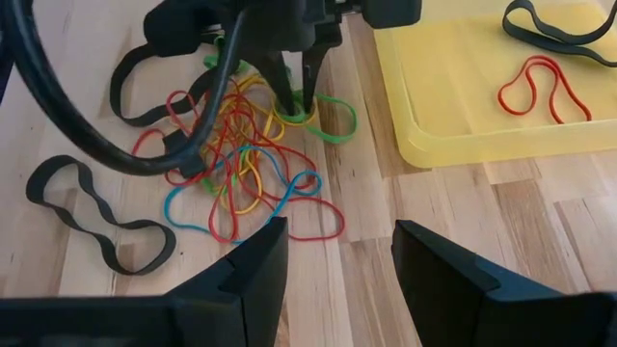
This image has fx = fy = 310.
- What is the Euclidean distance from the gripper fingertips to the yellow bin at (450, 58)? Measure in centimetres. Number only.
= 26.7
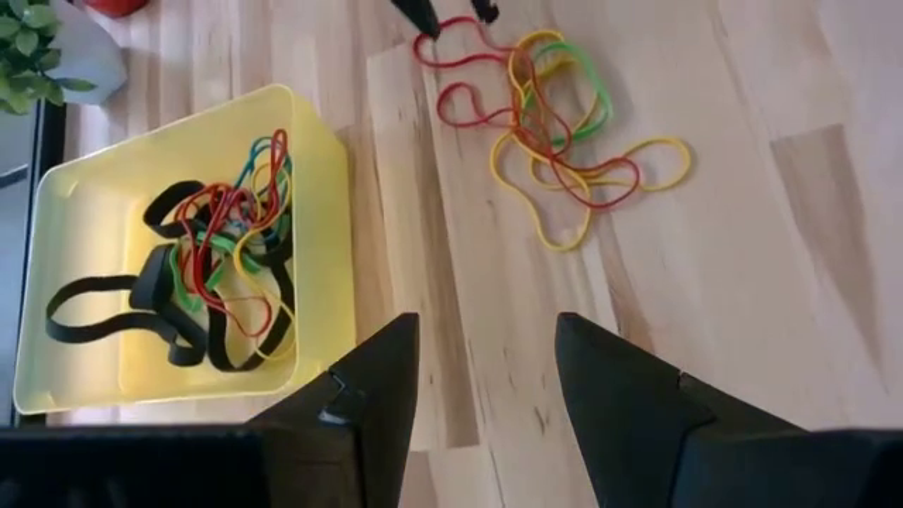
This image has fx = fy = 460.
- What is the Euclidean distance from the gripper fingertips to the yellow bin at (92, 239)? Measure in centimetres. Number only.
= 42.6
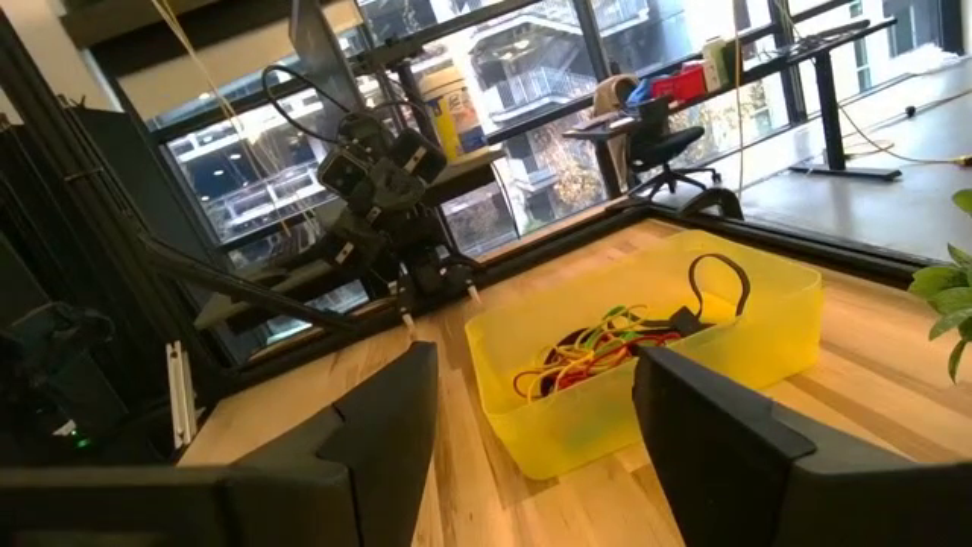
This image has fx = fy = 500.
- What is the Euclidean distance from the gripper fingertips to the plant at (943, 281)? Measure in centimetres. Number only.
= 29.5
